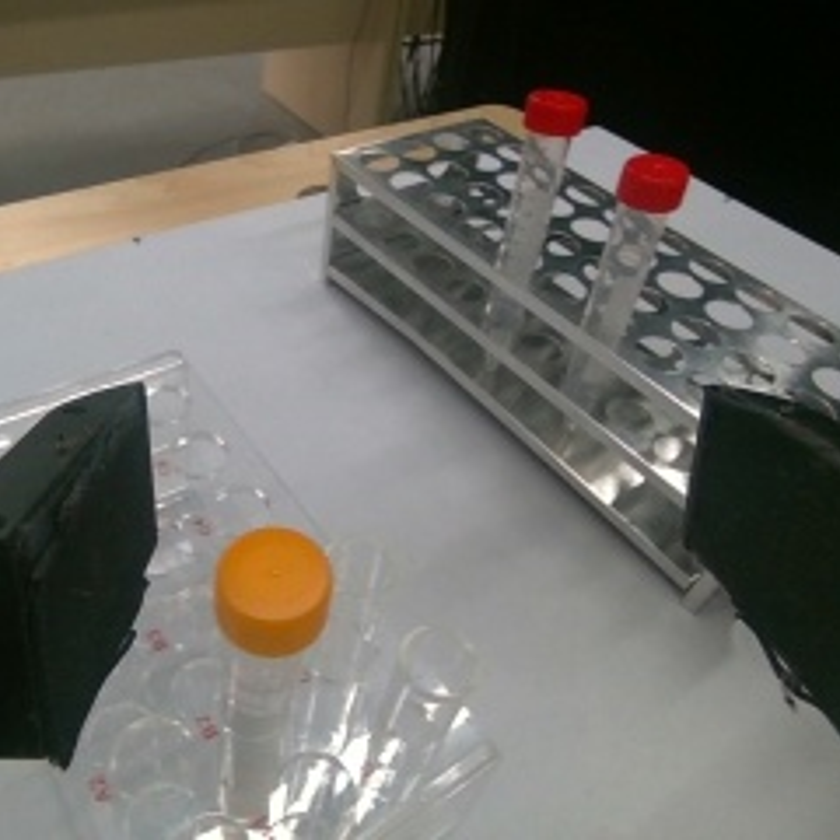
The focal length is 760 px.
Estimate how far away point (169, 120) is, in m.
2.153
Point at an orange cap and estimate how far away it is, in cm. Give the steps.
Pixel: (274, 575)
Opposite edges: (273, 530), (273, 656)
Size in the image = 656 − 530 = 126 px
Physical size ≈ 2.2 cm
Distance = focal length × physical size / size in the image = 760 × 2.2 / 126 = 13.3 cm
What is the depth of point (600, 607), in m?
0.280
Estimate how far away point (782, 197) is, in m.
1.028
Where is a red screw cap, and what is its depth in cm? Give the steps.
Pixel: (656, 173)
Opposite edges: (625, 173), (685, 193)
Size in the image = √((685 − 625)² + (193 − 173)²) = 63 px
Physical size ≈ 1.9 cm
Distance = focal length × physical size / size in the image = 760 × 1.9 / 63 = 22.9 cm
